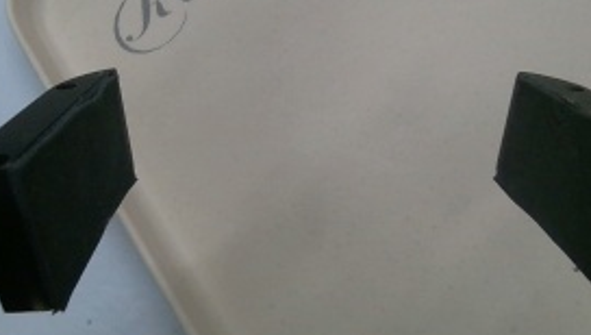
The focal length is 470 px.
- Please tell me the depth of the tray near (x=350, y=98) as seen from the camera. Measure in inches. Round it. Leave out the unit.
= 6
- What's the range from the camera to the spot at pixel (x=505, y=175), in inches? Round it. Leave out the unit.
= 4
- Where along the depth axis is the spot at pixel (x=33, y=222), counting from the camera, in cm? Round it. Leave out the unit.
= 7
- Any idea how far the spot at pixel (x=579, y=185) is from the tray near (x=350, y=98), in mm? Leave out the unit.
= 94
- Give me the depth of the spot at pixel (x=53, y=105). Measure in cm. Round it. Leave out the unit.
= 8
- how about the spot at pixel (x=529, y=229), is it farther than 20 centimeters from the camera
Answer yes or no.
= No
